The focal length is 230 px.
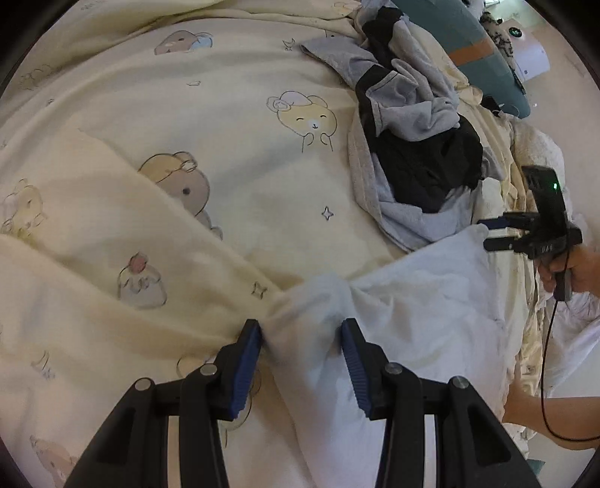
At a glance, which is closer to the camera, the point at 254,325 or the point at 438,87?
the point at 254,325

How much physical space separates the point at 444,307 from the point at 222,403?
0.641 feet

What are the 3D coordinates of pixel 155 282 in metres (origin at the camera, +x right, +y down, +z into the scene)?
(-0.072, 0.011, 0.097)

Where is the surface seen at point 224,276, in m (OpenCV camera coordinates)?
(-0.038, 0.008, 0.112)

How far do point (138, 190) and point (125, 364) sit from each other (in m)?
0.088

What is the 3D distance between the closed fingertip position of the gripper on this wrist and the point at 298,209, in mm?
67

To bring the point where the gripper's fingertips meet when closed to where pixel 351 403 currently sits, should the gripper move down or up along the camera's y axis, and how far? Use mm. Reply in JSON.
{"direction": "down", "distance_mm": 50}

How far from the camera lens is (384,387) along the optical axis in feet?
0.228

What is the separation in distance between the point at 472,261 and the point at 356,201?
6.96 inches

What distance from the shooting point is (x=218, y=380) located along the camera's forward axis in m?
0.071

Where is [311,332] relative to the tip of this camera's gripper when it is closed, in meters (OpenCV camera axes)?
(0.005, 0.000, -0.022)

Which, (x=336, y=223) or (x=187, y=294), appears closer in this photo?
(x=187, y=294)

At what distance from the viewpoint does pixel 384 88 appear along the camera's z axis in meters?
0.153

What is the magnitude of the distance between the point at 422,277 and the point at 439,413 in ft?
0.435

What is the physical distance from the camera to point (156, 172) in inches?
4.00

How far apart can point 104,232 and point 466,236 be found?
12.61 inches

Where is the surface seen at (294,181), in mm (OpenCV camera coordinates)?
(-4, -51, 144)

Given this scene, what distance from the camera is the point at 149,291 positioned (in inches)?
3.76

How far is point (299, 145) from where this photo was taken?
0.147 m

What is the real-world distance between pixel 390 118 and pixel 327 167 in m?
0.073

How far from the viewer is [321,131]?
0.157 meters

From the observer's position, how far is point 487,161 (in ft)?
0.815

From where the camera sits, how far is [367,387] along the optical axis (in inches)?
2.73

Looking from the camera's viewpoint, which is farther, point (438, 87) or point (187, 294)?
point (438, 87)

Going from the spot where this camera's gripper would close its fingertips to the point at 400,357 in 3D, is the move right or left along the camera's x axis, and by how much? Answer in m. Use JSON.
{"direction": "right", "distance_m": 0.074}
